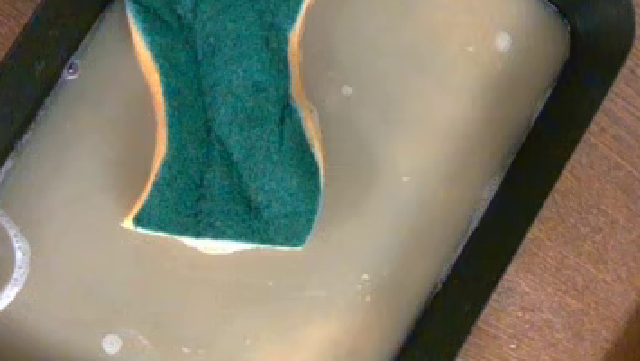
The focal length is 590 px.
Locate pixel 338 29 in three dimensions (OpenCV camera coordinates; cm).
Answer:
(0.8, -6.3, 25.1)

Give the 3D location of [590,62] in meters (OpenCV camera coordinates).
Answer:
(0.119, -0.052, 0.249)

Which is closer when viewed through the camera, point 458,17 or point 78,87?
point 78,87

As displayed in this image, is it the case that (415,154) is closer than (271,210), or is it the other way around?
(271,210)

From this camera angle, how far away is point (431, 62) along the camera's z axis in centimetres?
25.7

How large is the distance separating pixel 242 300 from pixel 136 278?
1.66 inches

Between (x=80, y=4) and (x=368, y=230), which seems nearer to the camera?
(x=80, y=4)

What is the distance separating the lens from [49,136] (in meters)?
0.233

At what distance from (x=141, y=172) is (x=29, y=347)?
79mm

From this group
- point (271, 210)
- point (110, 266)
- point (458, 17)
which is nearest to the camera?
point (271, 210)

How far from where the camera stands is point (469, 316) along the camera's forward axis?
226mm

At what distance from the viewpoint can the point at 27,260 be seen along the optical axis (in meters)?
0.232

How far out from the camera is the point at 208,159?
21.5 cm

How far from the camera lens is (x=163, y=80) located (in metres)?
0.218

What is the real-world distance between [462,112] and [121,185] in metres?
0.145

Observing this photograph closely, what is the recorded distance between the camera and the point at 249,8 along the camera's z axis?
0.698 ft

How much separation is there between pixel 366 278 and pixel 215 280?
0.064 m

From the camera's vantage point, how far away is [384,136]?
25.4 centimetres

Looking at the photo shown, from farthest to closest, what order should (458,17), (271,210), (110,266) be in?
(458,17)
(110,266)
(271,210)

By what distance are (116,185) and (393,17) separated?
0.133 m

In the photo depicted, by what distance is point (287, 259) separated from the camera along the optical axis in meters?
0.248

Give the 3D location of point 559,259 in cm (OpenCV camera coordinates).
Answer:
(11.7, 3.8, 27.2)

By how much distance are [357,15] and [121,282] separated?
0.476 feet
